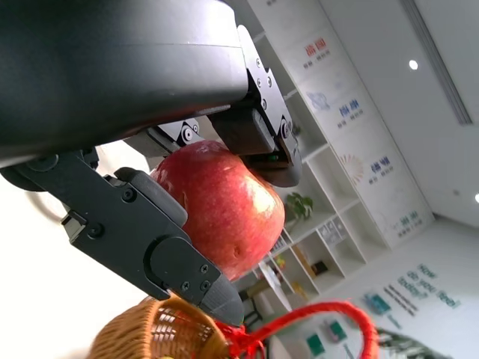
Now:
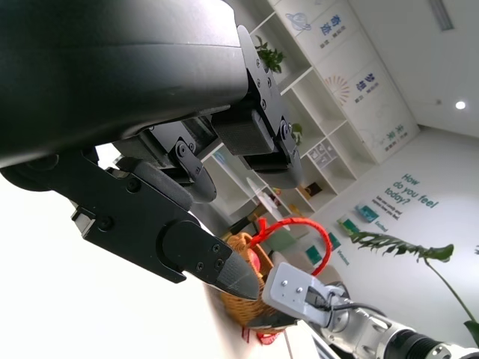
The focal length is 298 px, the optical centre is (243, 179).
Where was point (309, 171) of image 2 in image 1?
[316, 247]
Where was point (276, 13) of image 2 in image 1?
[298, 91]
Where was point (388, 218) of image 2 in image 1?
[402, 312]
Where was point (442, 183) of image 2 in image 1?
[463, 280]
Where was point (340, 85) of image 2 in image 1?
[355, 165]
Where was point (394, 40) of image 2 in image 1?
[410, 128]
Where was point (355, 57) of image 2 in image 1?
[371, 140]
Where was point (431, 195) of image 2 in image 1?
[450, 292]
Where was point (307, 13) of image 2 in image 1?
[327, 95]
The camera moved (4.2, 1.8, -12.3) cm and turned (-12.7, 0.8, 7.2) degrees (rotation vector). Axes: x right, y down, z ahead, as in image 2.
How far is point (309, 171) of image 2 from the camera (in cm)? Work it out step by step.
Match in image 1: (316, 247)
Lens distortion: small
Corrected for the turn = (316, 247) rotated by (12.7, -0.8, -7.2) degrees = (314, 171)
Parallax in x = 314 − 309 = 5 px, too small to triangulate
Depth by eye ≈ 422.8 cm
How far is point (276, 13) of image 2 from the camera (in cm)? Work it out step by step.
Match in image 1: (298, 91)
Lens distortion: small
Corrected for the turn = (298, 91) rotated by (12.7, -0.8, -7.2) degrees = (282, 6)
Parallax in y = 6 − 13 = -7 px, too small to triangulate
Depth by eye ≈ 320.3 cm
